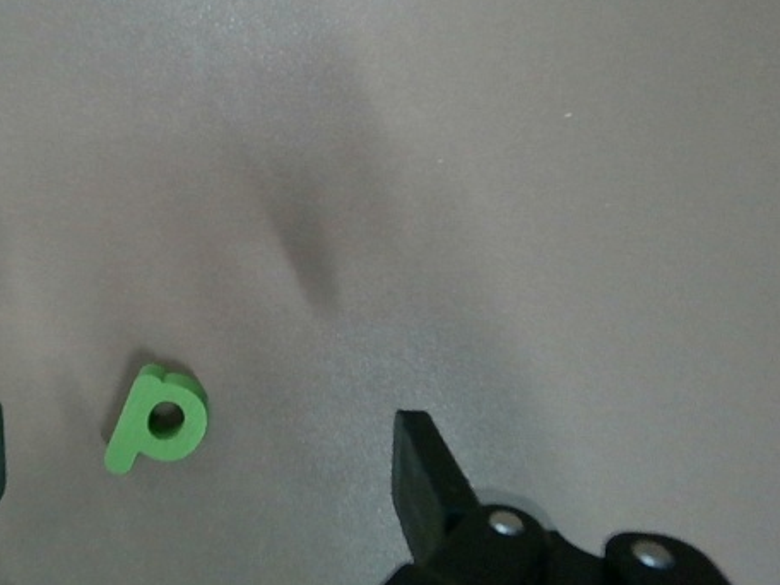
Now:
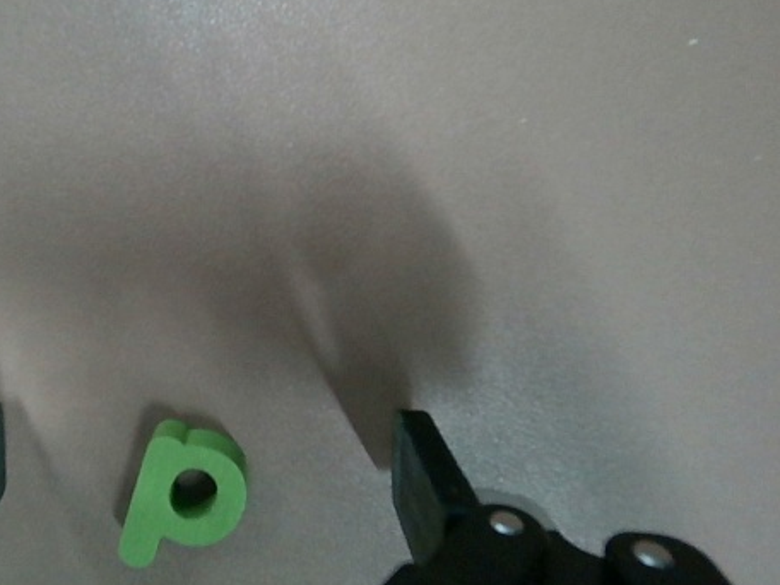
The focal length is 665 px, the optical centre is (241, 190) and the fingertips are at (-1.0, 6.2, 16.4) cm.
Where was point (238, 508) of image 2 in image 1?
[199, 435]
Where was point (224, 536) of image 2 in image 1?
[186, 455]
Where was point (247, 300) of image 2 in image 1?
[220, 277]
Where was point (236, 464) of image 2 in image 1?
[201, 401]
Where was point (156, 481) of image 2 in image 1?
[138, 409]
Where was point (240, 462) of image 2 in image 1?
[204, 400]
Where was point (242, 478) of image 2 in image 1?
[204, 412]
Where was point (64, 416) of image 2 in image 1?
[68, 355]
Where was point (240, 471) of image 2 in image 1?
[204, 406]
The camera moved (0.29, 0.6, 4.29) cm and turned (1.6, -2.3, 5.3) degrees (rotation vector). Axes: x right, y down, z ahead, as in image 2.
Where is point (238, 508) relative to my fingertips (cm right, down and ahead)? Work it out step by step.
Match in image 1: (199, 435)
Lens distortion: small
Corrected for the turn = (199, 435) rotated by (-1.6, 2.3, -5.3) degrees = (249, 458)
Shift in y = 458 - 508 = -50 px
Pixels from centre = 458 - 190 = 268 px
Depth = (focal length × move down - pixels from centre × move ahead) / shift = (665 × 0.6 - 268 × 4.29) / (-50) = (399 - 1149.72) / (-50) = -750.72 / (-50) = 15.0 cm
Right of the camera = (x - centre x) × depth / focal length = (238 - 241) × 15.0 / 665 = -0.1 cm
Down from the camera = (y - centre y) × depth / focal length = (508 - 190) × 15.0 / 665 = 7.2 cm
Offset = (right, down, depth) - fingertips = (-0.1, 7.2, 15.0) - (-1.0, 6.2, 16.4) = (0.9, 1.0, -1.4) cm
Between the fingers? yes
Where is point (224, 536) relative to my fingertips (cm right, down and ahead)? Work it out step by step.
Match in image 1: (186, 455)
Lens distortion: small
Corrected for the turn = (186, 455) rotated by (-1.6, 2.3, -5.3) degrees = (238, 479)
Shift in y = 479 - 536 = -57 px
Pixels from centre = 479 - 190 = 289 px
Depth = (focal length × move down - pixels from centre × move ahead) / shift = (665 × 0.6 - 289 × 4.29) / (-57) = (399 - 1239.81) / (-57) = -840.81 / (-57) = 14.8 cm
Right of the camera = (x - centre x) × depth / focal length = (224 - 241) × 14.8 / 665 = -0.4 cm
Down from the camera = (y - centre y) × depth / focal length = (536 - 190) × 14.8 / 665 = 7.7 cm
Offset = (right, down, depth) - fingertips = (-0.4, 7.7, 14.8) - (-1.0, 6.2, 16.4) = (0.6, 1.5, -1.6) cm
Between the fingers? maybe
